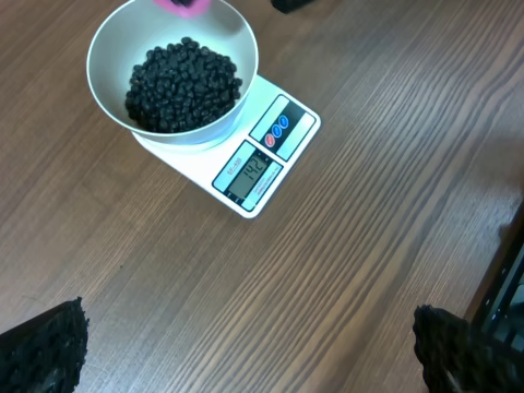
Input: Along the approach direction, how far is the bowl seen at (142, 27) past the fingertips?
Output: About 358mm.
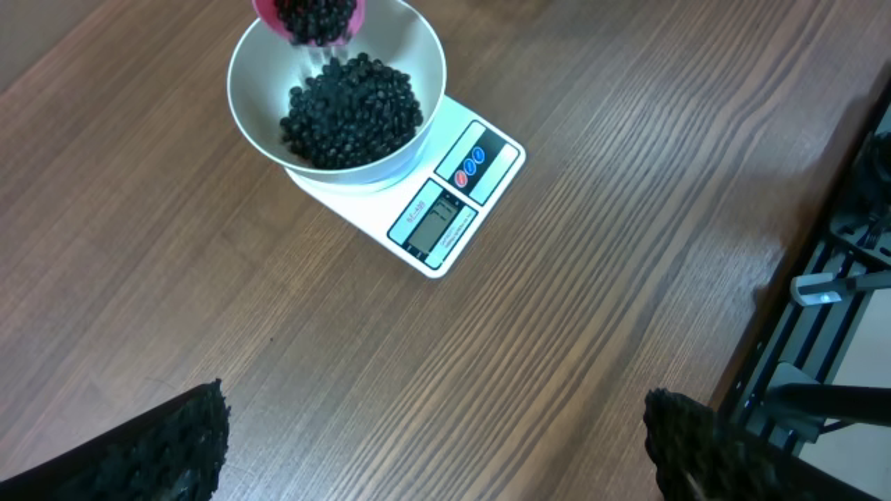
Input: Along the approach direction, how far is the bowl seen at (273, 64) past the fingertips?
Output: About 339mm.
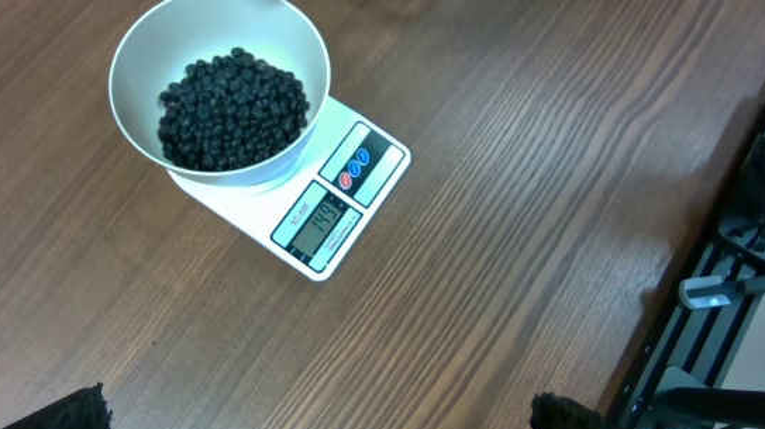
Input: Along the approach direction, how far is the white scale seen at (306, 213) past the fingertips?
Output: About 308mm.
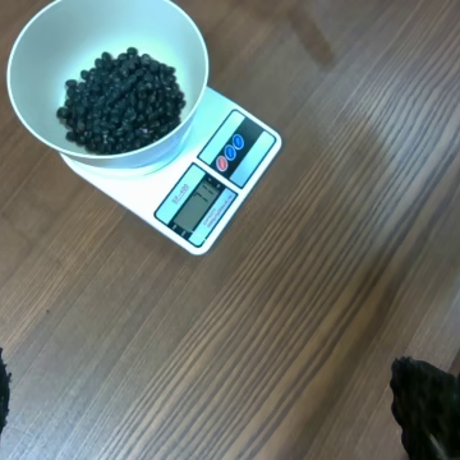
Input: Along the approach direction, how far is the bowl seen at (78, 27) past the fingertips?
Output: About 356mm.
